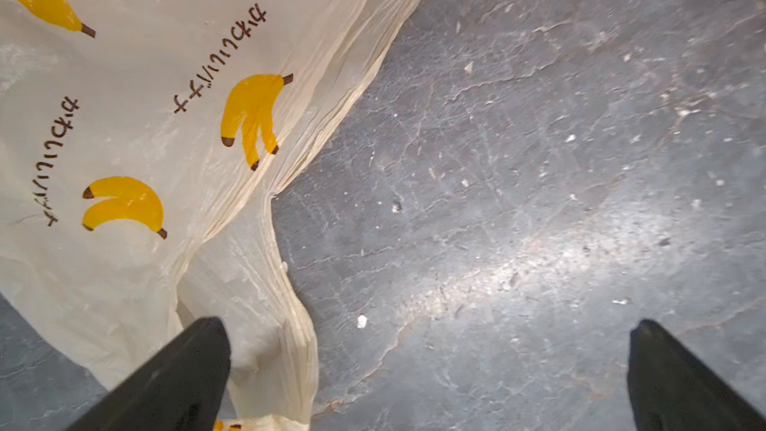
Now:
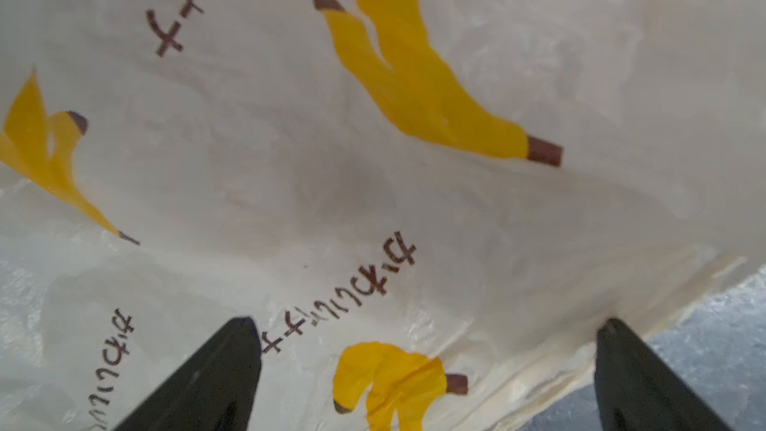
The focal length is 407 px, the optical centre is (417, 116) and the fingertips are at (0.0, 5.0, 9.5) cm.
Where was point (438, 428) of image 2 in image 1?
[280, 117]
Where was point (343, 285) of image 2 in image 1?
[227, 35]
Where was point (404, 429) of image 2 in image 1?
[264, 135]
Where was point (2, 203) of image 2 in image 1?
out of view
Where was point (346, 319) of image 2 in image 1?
[229, 64]
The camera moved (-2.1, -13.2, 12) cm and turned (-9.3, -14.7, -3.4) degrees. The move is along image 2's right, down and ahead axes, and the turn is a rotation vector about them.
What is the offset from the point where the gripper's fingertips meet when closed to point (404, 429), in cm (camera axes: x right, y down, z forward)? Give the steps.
Same point in image 1: (264, 135)
Lens distortion: small
With the camera's turn undone = (264, 135) rotated by (9.3, 14.7, 3.4) degrees = (376, 64)
Shift in y = 64 - 429 = -365 px
Pixels from centre = 64 - 116 = -52 px
Depth = (focal length · move down - pixels from centre · move ahead) / shift = (407 · (-13.2) - (-52) · 12) / (-365) = (-5372.4 - (-624)) / (-365) = -4748.4 / (-365) = 13.0 cm
Right of the camera ≈ -0.4 cm
Down from the camera ≈ 9.4 cm
Offset = (right, down, depth) - fingertips = (-0.4, 9.4, 13.0) - (0.0, 5.0, 9.5) = (-0.4, 4.4, 3.5) cm
Is that point where the fingertips would close? no
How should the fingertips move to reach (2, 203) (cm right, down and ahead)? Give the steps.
Same point in image 1: out of view, so can't triangulate
Depth ≈ 13.9 cm
Right of the camera ≈ -14.2 cm
Down from the camera ≈ 2.8 cm
Offset = (right, down, depth) - fingertips = (-14.2, 2.8, 13.9) - (0.0, 5.0, 9.5) = (-14.2, -2.2, 4.4) cm
Is that point where the fingertips would close? no
